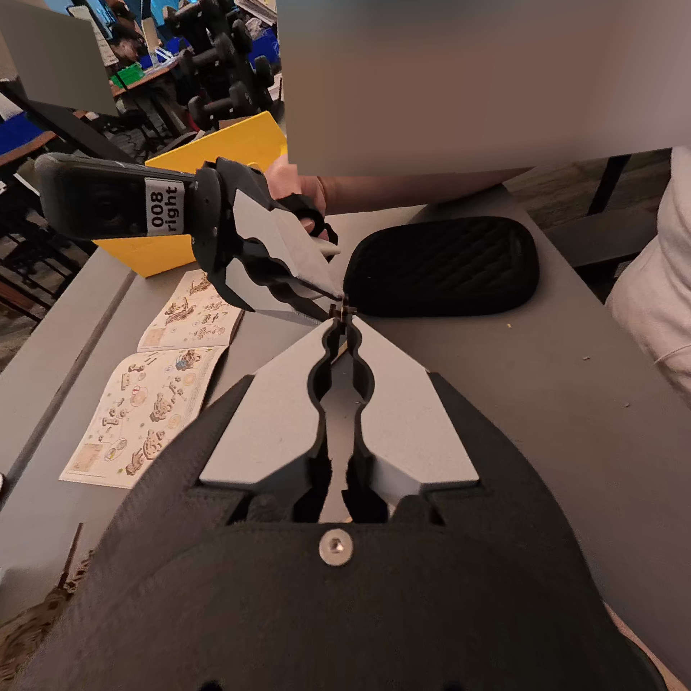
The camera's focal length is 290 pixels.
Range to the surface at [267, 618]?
1.7 inches
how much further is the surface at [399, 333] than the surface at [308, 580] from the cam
8.9 inches
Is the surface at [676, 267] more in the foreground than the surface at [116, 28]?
yes
